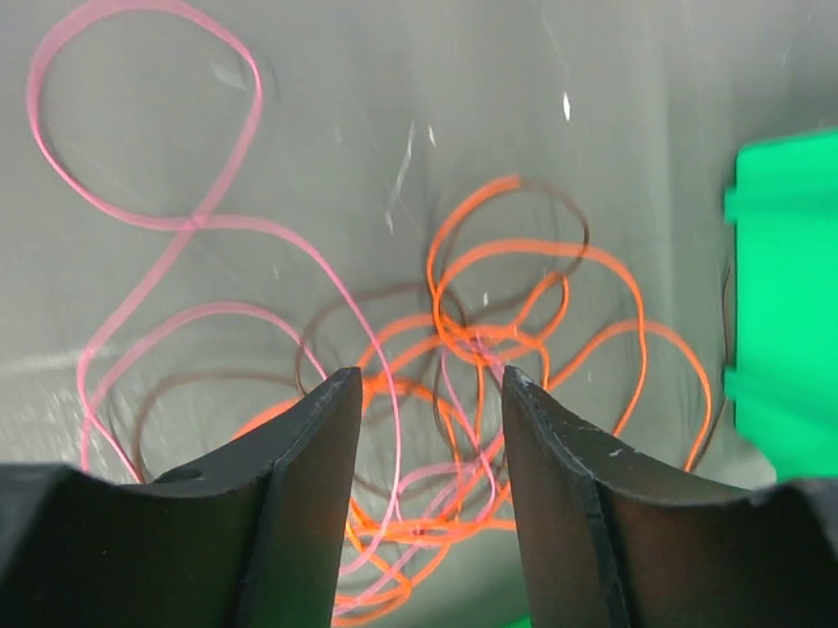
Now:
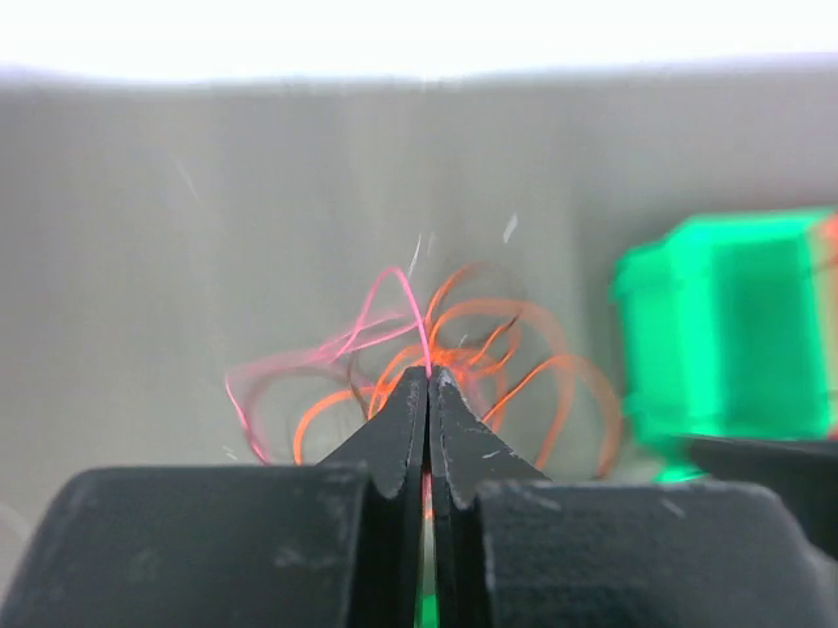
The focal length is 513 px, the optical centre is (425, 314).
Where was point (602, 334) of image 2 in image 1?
[698, 282]
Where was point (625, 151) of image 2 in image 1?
out of view
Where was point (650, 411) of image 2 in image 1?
[769, 403]
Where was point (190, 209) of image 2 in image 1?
out of view
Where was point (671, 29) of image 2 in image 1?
out of view
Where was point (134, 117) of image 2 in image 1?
out of view
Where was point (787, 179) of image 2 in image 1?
out of view
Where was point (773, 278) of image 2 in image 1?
out of view
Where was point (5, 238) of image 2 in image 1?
out of view
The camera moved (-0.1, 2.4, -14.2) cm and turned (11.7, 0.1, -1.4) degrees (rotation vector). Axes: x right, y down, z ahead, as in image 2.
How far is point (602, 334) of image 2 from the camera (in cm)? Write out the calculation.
Match in image 1: (698, 282)
Lens distortion: small
With the camera's turn undone = (698, 282) rotated by (-11.7, -0.1, 1.4) degrees = (699, 394)
Shift in x = 699 - 602 = 97 px
Pixels from centre = 699 - 425 = 274 px
Depth = (focal length * move right - pixels from centre * move ahead) / shift = (513 * (-0.1) - 274 * (-14.2)) / 97 = (-51.3 - (-3890.8)) / 97 = 3839.5 / 97 = 39.6 cm
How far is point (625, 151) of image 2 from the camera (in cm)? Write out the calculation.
Match in image 1: out of view, so can't triangulate
Estimated depth: about 40.6 cm
